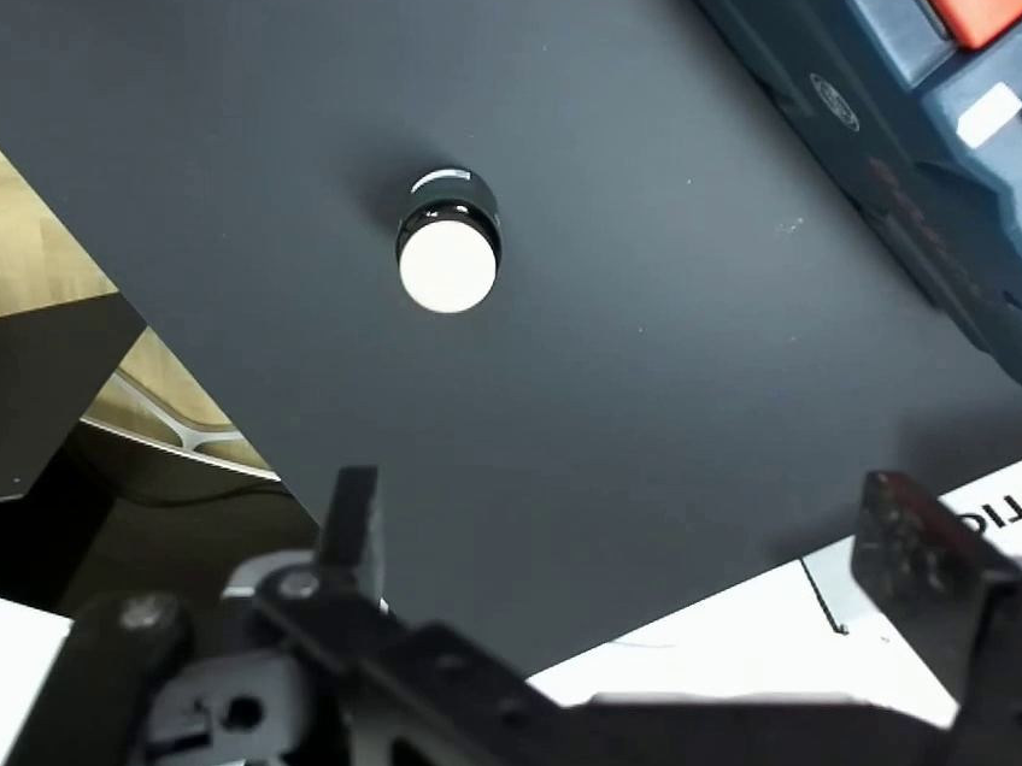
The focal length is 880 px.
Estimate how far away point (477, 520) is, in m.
0.734
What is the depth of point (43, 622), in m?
1.258
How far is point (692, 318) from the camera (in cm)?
64.3
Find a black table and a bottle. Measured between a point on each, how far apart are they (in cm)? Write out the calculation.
Black table: at (646, 423), depth ≈ 68.5 cm
Bottle: at (452, 200), depth ≈ 52.2 cm
Offset across the image ≈ 20.2 cm
Depth offset = 68.5 - 52.2 = 16.3 cm
Total distance = √(offset across the image² + depth offset²) = √(20.2² + 16.3²) = 26.0 cm
